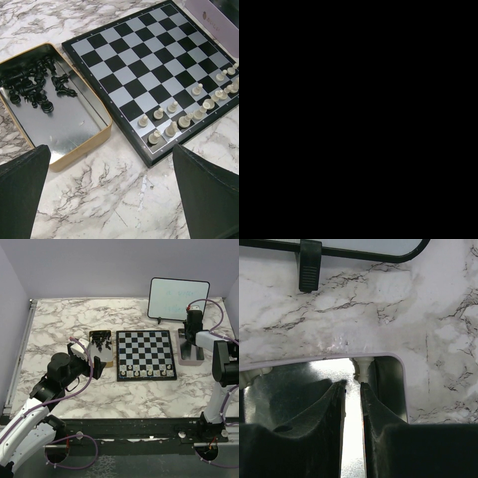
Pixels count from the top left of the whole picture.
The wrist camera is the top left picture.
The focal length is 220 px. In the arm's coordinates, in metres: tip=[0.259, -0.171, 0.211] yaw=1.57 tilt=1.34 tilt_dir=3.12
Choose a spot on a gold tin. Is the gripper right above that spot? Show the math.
Gold tin: pixel (79, 147)
Where the gripper would land: (102, 193)
Error right in the image ≈ -0.034 m
Error up in the image ≈ 0.055 m
Image right, in the arm's axes = (cos(yaw), sin(yaw)) = (cos(1.57), sin(1.57)) = (0.001, 1.000)
Image up, in the arm's axes = (-sin(yaw), cos(yaw)) = (-1.000, 0.001)
Move = error right × image right + error up × image up = -0.034 × (0.001, 1.000) + 0.055 × (-1.000, 0.001) = (-0.055, -0.034) m
Target = tip + move = (0.259, -0.171) + (-0.055, -0.034) = (0.204, -0.205) m
Distance to move = √((-0.055)² + (-0.034)²) = 0.065 m
Lined up (within 0.02 m)? 0.065 ≥ 0.02, so no
